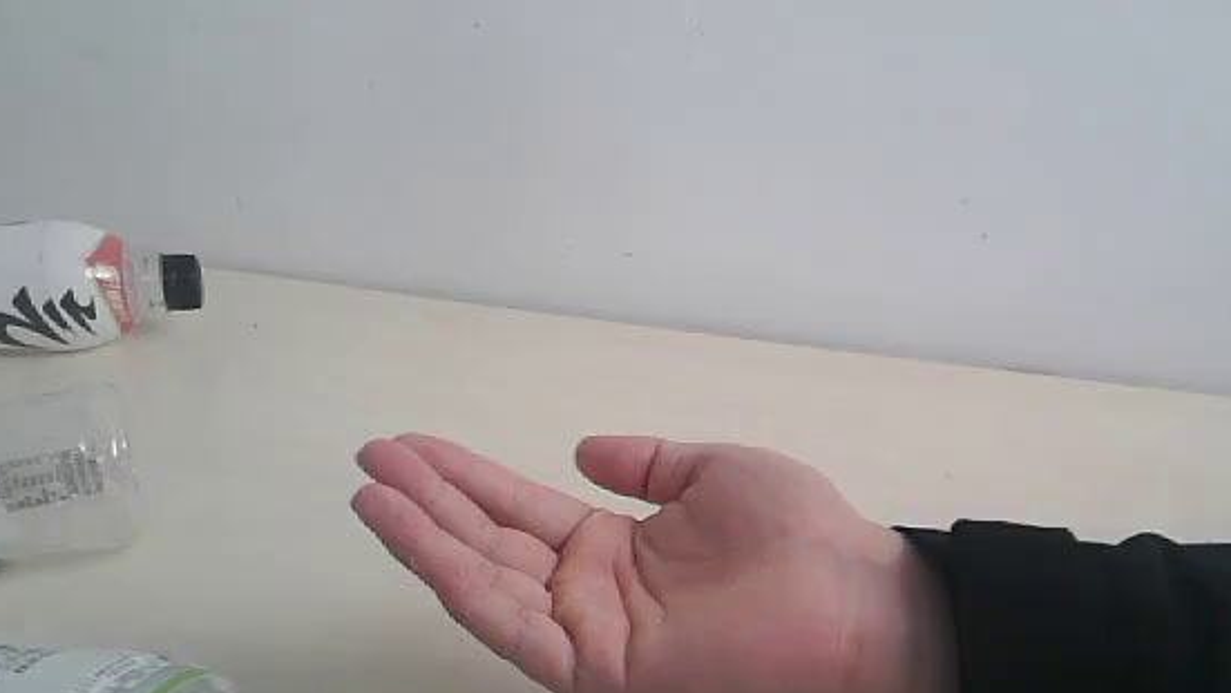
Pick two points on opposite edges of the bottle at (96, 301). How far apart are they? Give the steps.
Actual size ≈ 6.2 cm
Edges: (96, 229), (96, 343)
Size in pixels = 343 - 229 = 114 px
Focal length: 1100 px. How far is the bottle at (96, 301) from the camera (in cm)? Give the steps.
Depth = focal length · actual size / size in pixels = 1100 · 6.2 / 114 = 59.8 cm
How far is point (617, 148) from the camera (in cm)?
66.1
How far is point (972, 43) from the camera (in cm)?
60.2
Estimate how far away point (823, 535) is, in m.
0.282
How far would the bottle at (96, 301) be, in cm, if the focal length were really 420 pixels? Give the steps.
Depth = focal length · actual size / size in pixels = 420 · 6.2 / 114 = 22.8 cm
